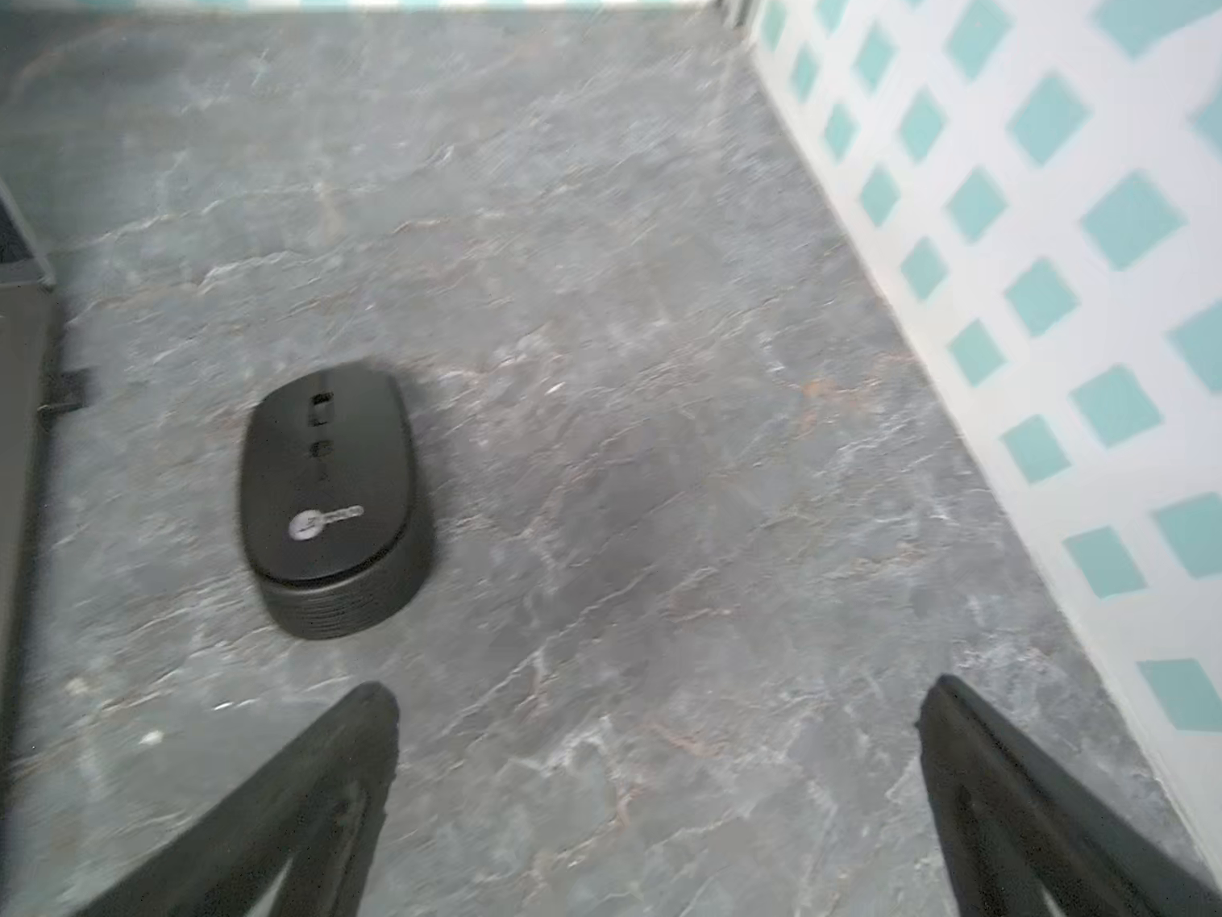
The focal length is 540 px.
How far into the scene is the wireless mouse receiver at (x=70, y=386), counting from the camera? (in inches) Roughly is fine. Around 8 inches
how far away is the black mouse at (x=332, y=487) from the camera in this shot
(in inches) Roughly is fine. Around 8 inches
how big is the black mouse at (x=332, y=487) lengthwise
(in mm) Around 98 millimetres
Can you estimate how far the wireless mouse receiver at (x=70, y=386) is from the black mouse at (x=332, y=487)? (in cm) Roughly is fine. Around 12 centimetres
